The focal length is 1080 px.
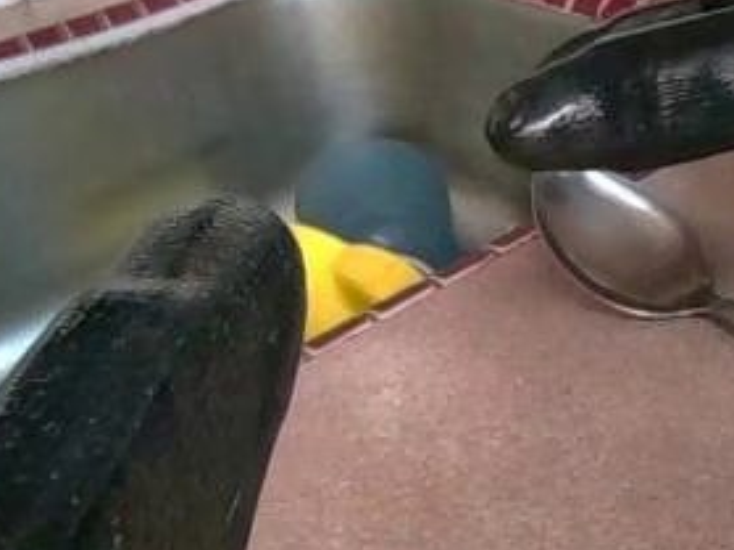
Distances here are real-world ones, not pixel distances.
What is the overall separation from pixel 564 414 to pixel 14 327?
397 mm

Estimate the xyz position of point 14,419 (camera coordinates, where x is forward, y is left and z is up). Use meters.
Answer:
(0.070, 0.021, -0.009)

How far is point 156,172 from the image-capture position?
0.575 metres

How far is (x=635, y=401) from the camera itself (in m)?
0.225

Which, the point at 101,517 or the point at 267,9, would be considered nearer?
the point at 101,517

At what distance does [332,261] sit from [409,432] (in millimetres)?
186

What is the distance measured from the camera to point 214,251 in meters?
0.092

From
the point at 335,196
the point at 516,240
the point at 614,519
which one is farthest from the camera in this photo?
the point at 335,196

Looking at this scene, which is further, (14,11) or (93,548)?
(14,11)

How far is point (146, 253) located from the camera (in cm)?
9.1

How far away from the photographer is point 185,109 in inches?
22.45

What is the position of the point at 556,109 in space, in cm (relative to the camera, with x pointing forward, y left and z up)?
(23.3, -4.2, 3.7)

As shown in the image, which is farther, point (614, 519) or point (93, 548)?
point (614, 519)

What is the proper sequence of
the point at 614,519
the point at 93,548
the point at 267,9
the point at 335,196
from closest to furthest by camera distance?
1. the point at 93,548
2. the point at 614,519
3. the point at 335,196
4. the point at 267,9

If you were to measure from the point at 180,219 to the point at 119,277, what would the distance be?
1.4 centimetres

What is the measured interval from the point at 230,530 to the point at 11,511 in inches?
1.04

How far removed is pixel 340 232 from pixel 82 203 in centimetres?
14.5

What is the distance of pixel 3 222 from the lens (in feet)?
1.788

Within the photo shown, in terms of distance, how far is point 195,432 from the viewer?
0.078 metres

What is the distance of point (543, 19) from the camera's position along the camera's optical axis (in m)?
0.479

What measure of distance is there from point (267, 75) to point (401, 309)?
1.109 ft

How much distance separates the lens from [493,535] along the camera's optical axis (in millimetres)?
205

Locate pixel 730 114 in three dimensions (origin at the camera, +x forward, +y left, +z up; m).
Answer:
(0.224, -0.080, 0.035)
